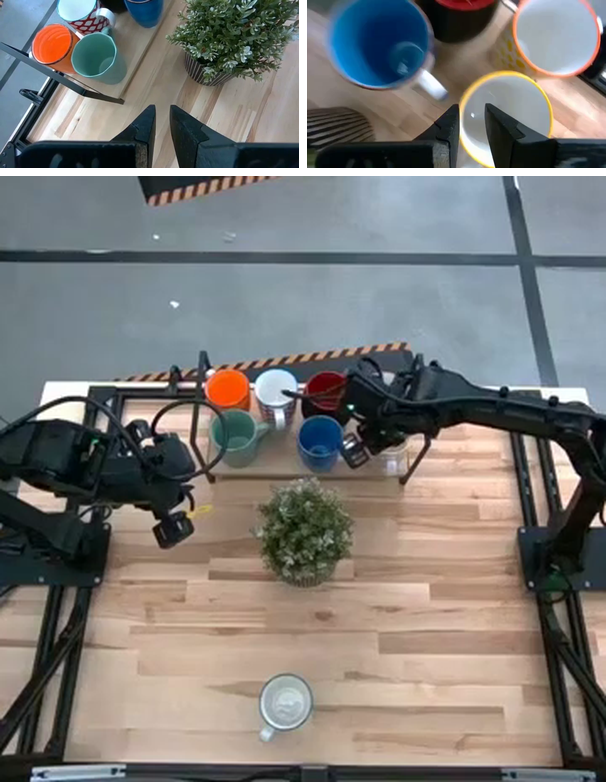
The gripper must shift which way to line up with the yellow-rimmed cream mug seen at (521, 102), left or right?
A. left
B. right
B
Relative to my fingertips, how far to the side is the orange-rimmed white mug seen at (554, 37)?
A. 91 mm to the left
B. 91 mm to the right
B
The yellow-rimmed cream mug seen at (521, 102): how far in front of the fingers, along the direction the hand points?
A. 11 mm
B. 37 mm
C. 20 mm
B
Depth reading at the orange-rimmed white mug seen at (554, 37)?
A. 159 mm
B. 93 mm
A
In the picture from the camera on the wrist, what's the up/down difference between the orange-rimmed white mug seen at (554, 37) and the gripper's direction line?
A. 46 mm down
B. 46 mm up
B
